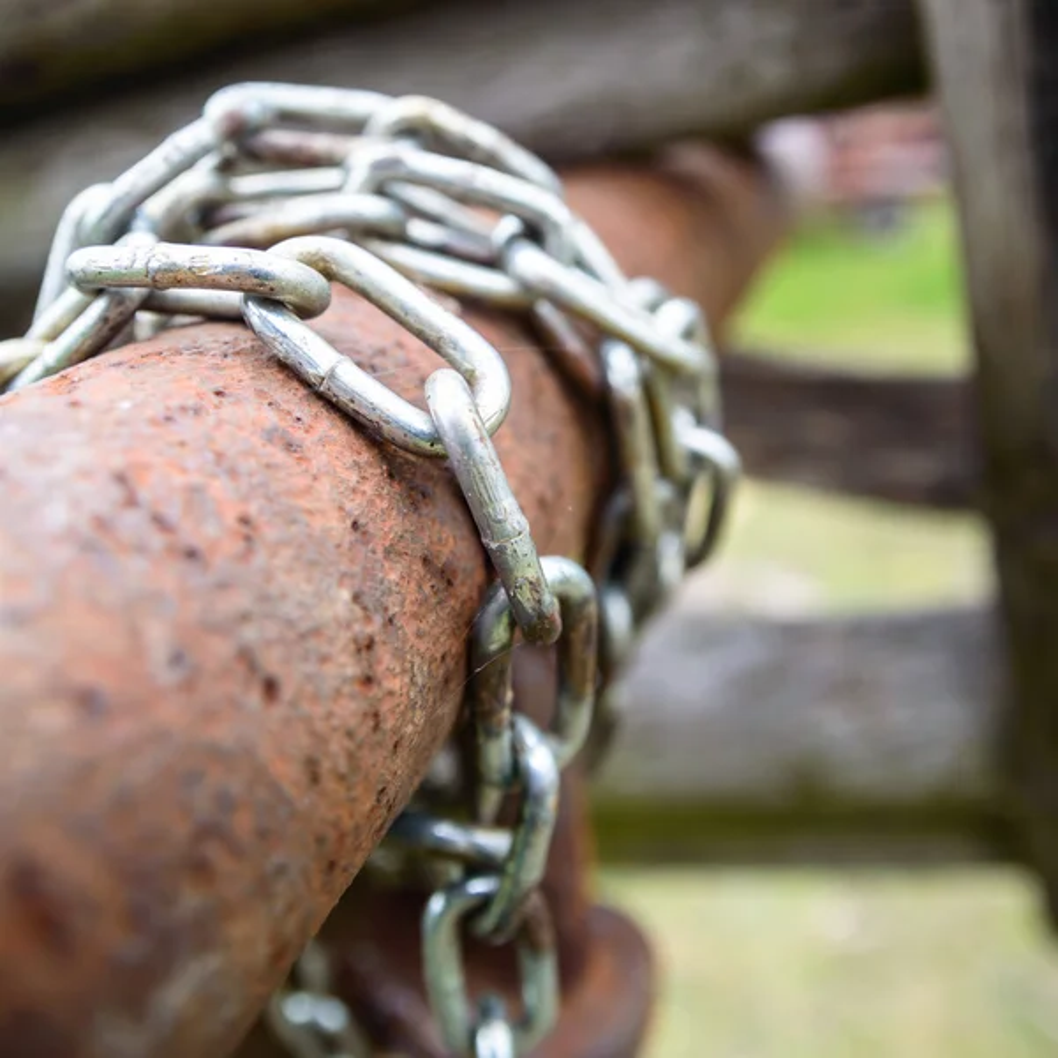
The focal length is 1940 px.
The point at (632, 159) to the blurred wooden plank located at (806, 739), how far?
(1) 37cm (2) 18cm
1
The blurred wooden plank located at (806, 739) — depth?
(1) 234cm (2) 120cm
2
How far is the point at (194, 549) located from the point at (237, 803)?
(1) 10cm (2) 5cm
1
Can you tell me which is farther away, the point at (237, 803) or the point at (632, 159)?
(1) the point at (237, 803) (2) the point at (632, 159)
2
